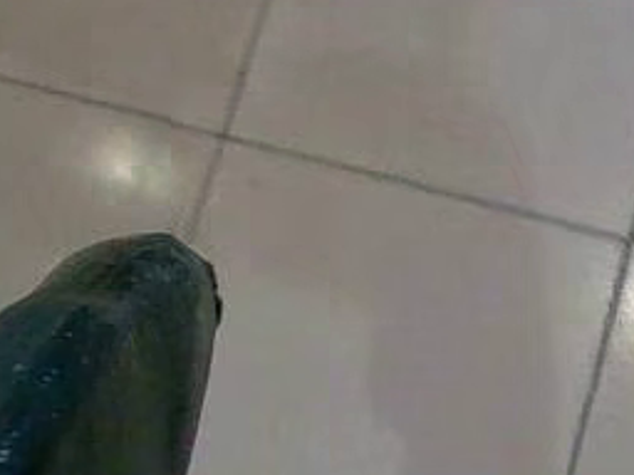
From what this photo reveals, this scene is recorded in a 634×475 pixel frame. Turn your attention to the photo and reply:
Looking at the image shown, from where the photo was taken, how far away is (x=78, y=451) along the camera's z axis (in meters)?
0.072

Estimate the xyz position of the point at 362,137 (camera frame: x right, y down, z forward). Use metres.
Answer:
(0.033, -0.069, 0.701)

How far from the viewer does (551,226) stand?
0.660 meters

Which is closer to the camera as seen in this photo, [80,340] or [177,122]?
[80,340]

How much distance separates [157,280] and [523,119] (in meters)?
0.616

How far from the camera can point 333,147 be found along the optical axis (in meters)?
0.704

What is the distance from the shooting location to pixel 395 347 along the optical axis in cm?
66.6

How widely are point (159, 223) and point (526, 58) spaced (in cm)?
27.6

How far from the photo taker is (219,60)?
0.736 meters

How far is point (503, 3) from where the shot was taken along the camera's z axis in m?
0.699

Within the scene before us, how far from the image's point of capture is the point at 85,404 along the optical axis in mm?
73

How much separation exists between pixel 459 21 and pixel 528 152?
0.107 meters

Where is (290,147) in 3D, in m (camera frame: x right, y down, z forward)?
(-0.016, -0.062, 0.710)

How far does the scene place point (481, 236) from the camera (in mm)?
668

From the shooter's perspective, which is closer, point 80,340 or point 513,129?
point 80,340

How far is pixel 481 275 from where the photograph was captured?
66.2cm

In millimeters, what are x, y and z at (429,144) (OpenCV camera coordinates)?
(78, -63, 689)

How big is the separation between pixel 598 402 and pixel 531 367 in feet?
0.160

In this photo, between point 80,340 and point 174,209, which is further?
point 174,209

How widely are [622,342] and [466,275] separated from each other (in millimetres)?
112

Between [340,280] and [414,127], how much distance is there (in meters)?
0.117
